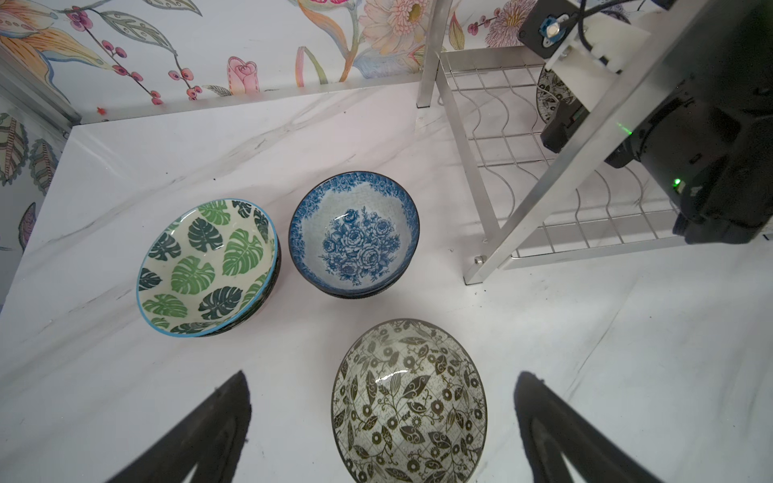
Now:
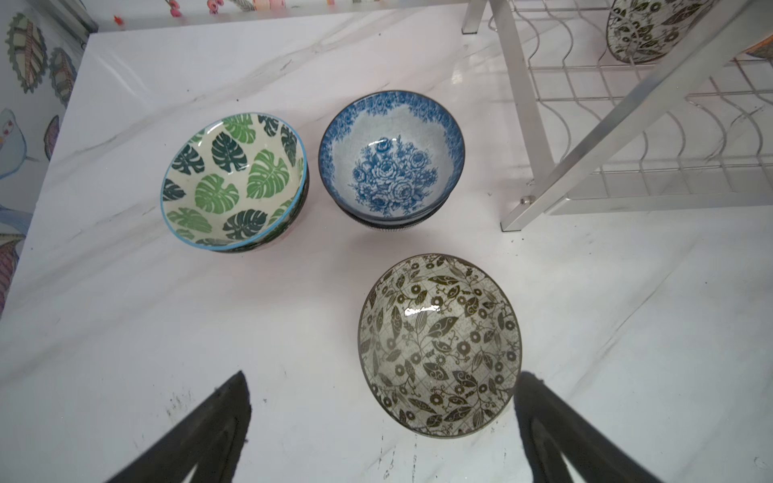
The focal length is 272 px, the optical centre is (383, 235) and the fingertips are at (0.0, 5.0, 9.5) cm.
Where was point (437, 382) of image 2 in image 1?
[414, 446]
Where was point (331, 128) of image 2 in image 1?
[300, 209]
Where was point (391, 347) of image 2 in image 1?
[367, 415]
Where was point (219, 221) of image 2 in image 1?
[195, 301]
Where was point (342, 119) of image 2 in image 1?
[310, 199]
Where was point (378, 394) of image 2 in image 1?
[353, 469]
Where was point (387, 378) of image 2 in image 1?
[363, 450]
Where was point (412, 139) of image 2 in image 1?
[375, 209]
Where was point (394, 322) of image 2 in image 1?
[369, 387]
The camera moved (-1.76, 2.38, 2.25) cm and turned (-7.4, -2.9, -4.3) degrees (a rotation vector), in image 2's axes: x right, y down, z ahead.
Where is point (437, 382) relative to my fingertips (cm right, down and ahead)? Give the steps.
Same point in image 1: (414, 446)
Lens distortion: small
Without the rotation = (414, 446) rotated by (7.4, 2.9, 4.3) degrees = (411, 398)
Shift in x = 411 - 437 = -26 px
Pixels from centre = 411 - 383 = 28 px
Depth = (focal length · move right - pixels from centre · move ahead) / shift = (272 · (-1.76) - 28 · 2.25) / (-26) = (-478.72 - 63) / (-26) = -541.72 / (-26) = 20.8 cm
Right of the camera ≈ 4.2 cm
Down from the camera ≈ 10.6 cm
From the fingertips = (right, down, depth) - fingertips = (4.2, 10.6, 20.8) - (0.0, 5.0, 9.5) = (4.2, 5.6, 11.3) cm
Is that point where the fingertips would close? no
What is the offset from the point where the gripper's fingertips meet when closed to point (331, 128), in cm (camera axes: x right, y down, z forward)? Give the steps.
Same point in image 1: (300, 209)
Lens distortion: small, but non-square pixels can throw off triangulation
Depth ≈ 23.0 cm
Right of the camera ≈ -4.3 cm
Down from the camera ≈ -8.5 cm
From the fingertips = (right, down, depth) - fingertips = (-4.3, -8.5, 23.0) - (0.0, 5.0, 9.5) = (-4.3, -13.5, 13.5) cm
Is that point where the fingertips would close? no
